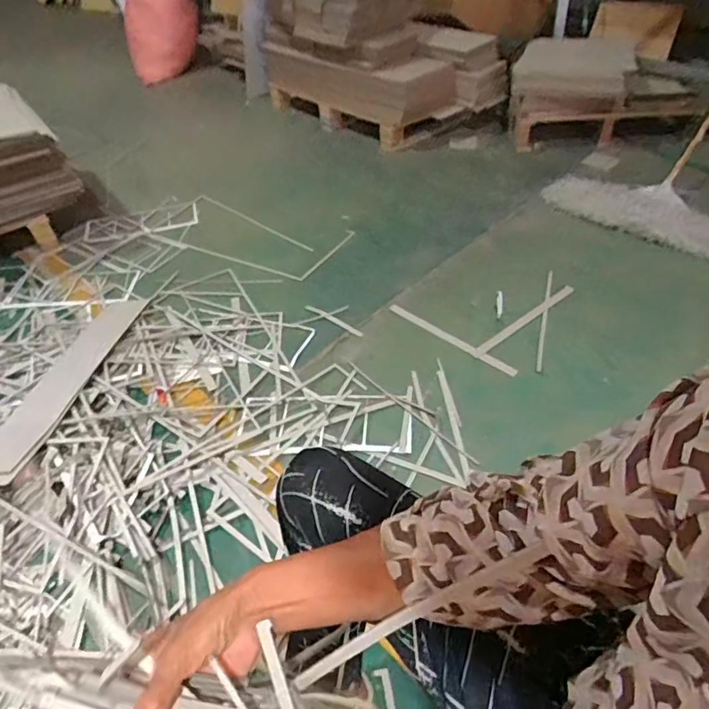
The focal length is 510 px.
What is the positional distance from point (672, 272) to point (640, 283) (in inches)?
3.90

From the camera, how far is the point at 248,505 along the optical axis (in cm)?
102.3

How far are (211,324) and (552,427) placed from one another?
936mm

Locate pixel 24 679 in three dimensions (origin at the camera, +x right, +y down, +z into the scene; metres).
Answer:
(-0.531, 0.523, 0.824)

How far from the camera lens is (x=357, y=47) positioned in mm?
2045

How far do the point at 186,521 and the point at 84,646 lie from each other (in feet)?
0.835

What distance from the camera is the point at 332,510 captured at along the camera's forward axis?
1.680 feet

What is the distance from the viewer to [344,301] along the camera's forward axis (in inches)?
61.00

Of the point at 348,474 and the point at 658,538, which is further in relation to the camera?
the point at 348,474

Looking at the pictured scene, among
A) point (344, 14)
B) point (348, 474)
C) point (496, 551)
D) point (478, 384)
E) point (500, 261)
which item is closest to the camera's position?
point (496, 551)

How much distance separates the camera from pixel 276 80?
8.313 ft

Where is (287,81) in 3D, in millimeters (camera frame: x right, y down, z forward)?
(-329, -1330, 2498)

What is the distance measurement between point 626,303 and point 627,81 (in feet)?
3.330

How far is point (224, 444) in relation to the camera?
1.123 m

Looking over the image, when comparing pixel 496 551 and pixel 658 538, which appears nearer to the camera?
pixel 658 538

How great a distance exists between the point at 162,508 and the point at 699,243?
1.572 m

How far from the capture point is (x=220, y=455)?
3.633 ft

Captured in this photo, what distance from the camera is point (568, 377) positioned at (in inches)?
47.85

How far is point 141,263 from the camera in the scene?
1.704 meters

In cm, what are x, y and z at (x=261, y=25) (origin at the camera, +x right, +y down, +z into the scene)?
(-44.1, -155.6, 242.0)

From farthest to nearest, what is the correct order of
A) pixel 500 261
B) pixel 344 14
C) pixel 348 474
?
pixel 344 14 > pixel 500 261 > pixel 348 474

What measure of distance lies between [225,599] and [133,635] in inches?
24.78

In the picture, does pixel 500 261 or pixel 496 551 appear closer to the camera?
pixel 496 551
